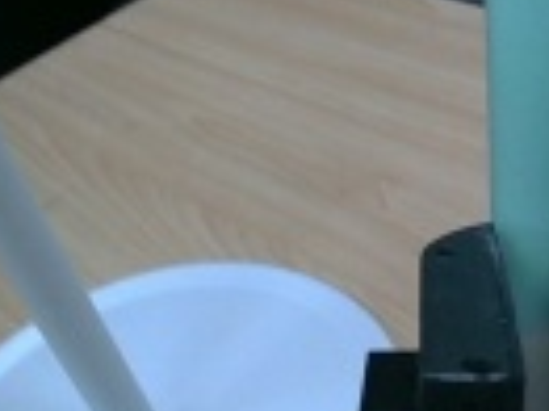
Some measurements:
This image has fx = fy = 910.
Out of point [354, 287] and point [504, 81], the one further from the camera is point [354, 287].
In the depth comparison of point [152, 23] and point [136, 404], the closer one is point [136, 404].
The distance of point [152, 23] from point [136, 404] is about 39 centimetres.
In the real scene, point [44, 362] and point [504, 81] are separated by 36 centimetres, point to point.
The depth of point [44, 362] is 42 centimetres.
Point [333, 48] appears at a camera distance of 59 centimetres.
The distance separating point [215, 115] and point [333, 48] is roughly 9 centimetres.
